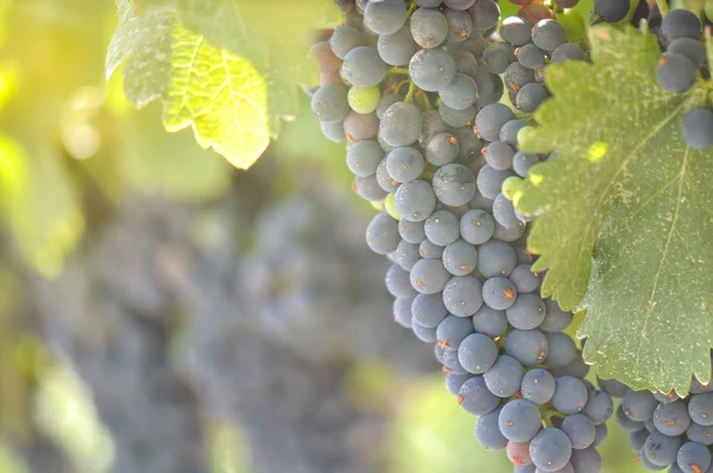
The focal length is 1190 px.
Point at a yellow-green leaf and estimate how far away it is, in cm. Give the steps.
Location: (216, 99)
Endpoints: (174, 27), (257, 158)
Span in the image = √((257 - 174)² + (158 - 27)²) = 155 px
Actual span ≈ 5.0 cm
Depth = focal length · actual span / span in the image = 1190 · 5.0 / 155 = 38.4 cm
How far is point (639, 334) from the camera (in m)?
0.341
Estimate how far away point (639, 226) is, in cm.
33.5
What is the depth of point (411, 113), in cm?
35.1
